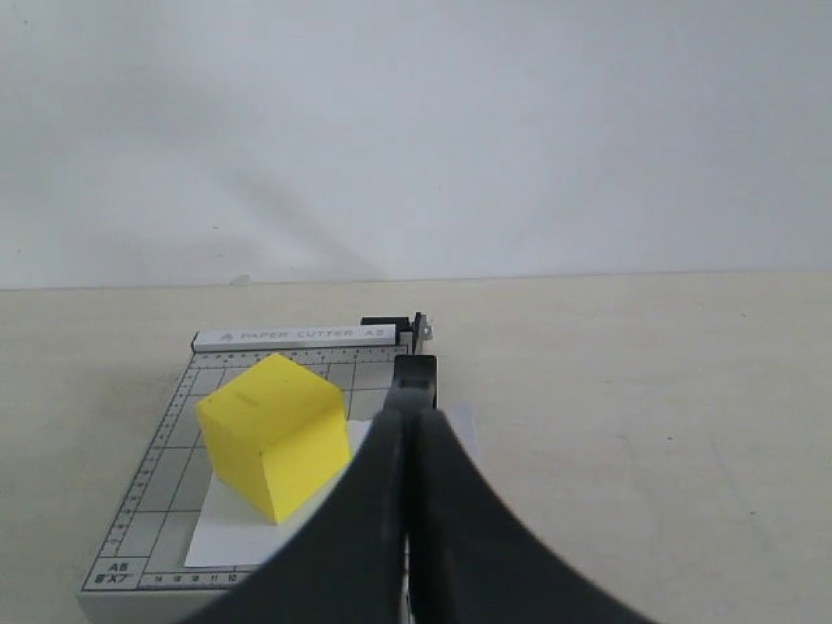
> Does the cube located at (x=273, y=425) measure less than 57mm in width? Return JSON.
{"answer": false}
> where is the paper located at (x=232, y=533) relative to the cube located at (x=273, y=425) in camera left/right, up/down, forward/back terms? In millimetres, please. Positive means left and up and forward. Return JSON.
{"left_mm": 26, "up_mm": -64, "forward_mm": 12}
